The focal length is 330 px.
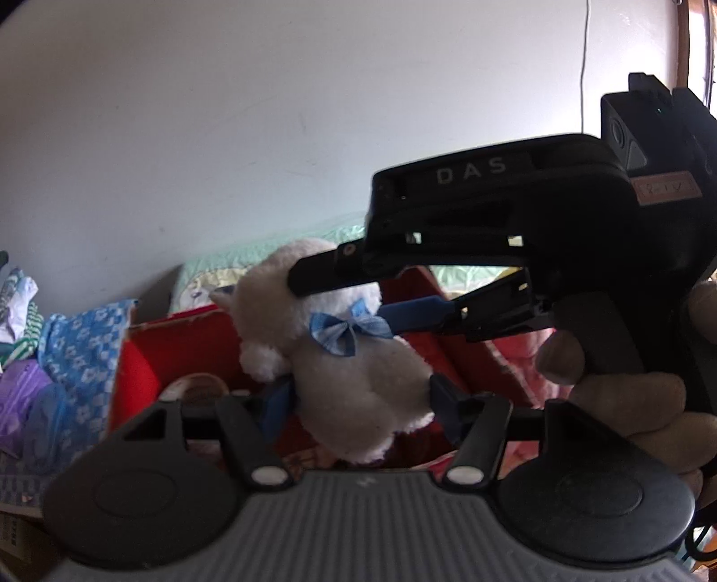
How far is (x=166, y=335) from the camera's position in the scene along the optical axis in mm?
271

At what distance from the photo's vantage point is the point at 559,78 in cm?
60.3

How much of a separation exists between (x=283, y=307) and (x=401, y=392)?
58 mm

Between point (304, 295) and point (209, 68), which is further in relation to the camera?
point (209, 68)

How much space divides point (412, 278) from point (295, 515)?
28.3 cm

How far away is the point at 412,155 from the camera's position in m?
0.64

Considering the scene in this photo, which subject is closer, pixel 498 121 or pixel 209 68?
pixel 209 68

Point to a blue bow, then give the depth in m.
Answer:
(347,334), 0.135 m

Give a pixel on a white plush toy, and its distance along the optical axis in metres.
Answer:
(353, 371), 0.130 metres

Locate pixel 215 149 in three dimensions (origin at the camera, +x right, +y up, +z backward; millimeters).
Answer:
(-273, 264, -503)

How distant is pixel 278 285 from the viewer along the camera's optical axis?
0.13m

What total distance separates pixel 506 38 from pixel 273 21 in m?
0.48

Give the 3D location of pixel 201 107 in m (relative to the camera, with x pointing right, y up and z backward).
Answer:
(-0.287, 0.326, -0.448)

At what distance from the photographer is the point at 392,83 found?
533mm

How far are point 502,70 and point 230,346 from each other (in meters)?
0.74

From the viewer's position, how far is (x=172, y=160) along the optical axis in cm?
48.2

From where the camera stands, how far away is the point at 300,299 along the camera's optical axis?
0.430 ft

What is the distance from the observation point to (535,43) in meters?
0.53

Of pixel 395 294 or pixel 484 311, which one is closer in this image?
pixel 484 311
